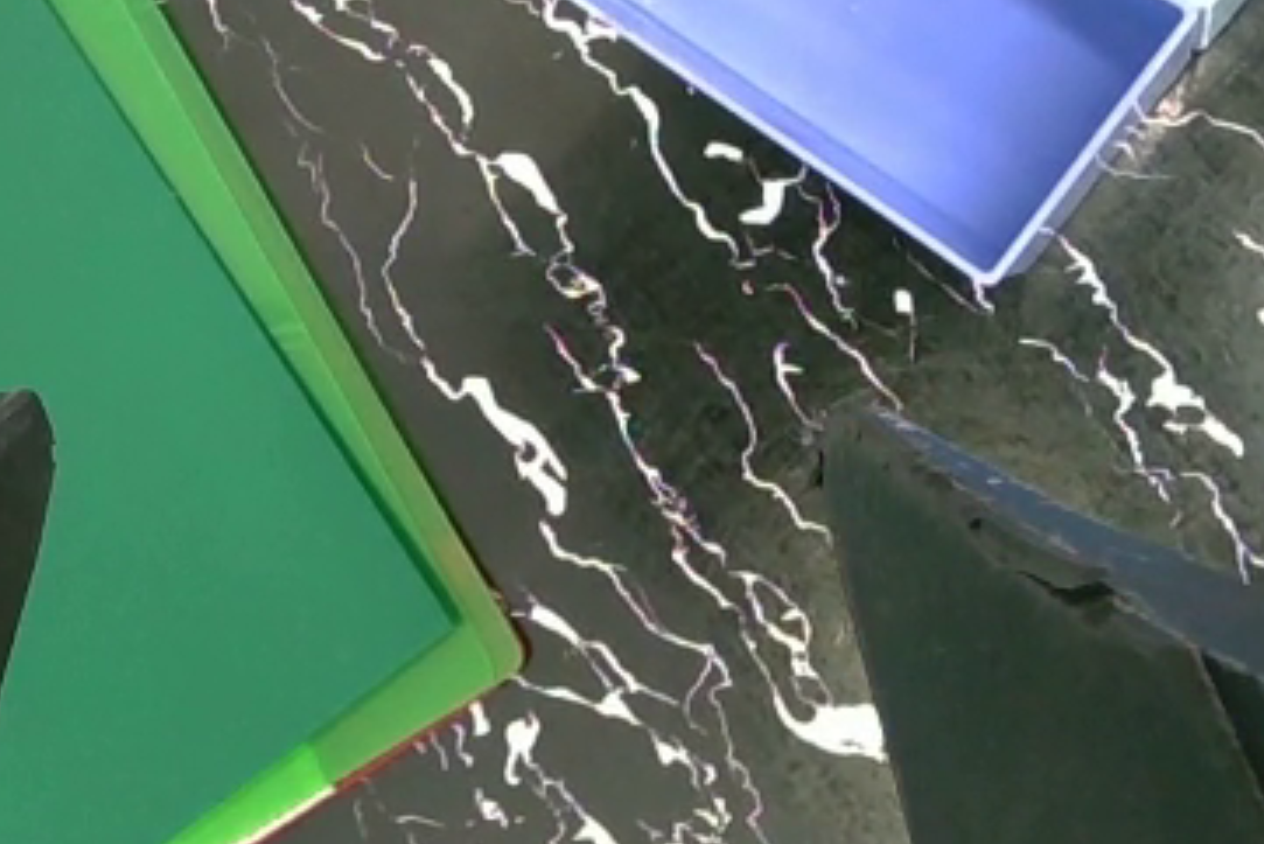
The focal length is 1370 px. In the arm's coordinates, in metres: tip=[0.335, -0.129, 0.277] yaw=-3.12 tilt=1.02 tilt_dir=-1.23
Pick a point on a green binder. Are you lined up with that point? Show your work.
Green binder: pixel (152, 414)
Spot straight below the gripper: (871, 385)
Offset right in the image ≈ -0.240 m
Offset up in the image ≈ -0.015 m
Image right, in the arm's axes = (cos(yaw), sin(yaw)) = (cos(-3.12), sin(-3.12)) = (-1.000, -0.022)
Image up, in the arm's axes = (-sin(yaw), cos(yaw)) = (0.022, -1.000)
Move = offset right × image right + offset up × image up = -0.240 × (-1.000, -0.022) + (-0.015) × (0.022, -1.000) = (0.240, 0.020) m
Target = tip + move = (0.335, -0.129) + (0.240, 0.020) = (0.575, -0.109) m
Distance to move = √(0.240² + 0.020²) = 0.241 m
Lined up (within 0.02 m)? 0.241 ≥ 0.02, so no
